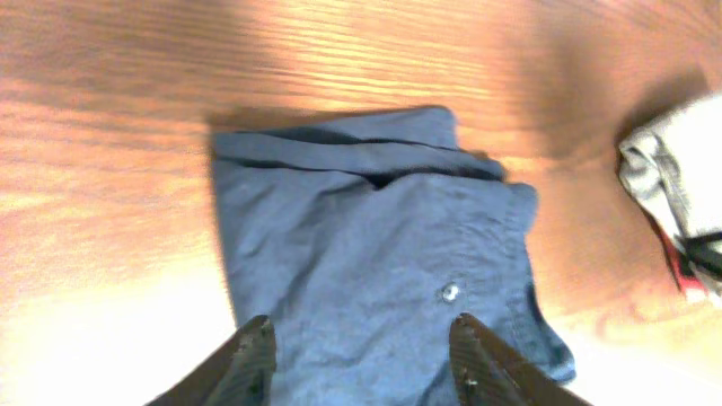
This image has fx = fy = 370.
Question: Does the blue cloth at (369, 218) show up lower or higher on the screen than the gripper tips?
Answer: In the photo, the blue cloth at (369, 218) appears higher than the gripper tips.

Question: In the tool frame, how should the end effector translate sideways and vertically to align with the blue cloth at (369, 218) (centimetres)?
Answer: Move the gripper 0.4 centimetres right and 4.9 centimetres down.

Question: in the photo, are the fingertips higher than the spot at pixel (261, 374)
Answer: Yes.

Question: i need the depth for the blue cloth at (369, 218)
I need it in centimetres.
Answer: 25.6 centimetres from the camera.

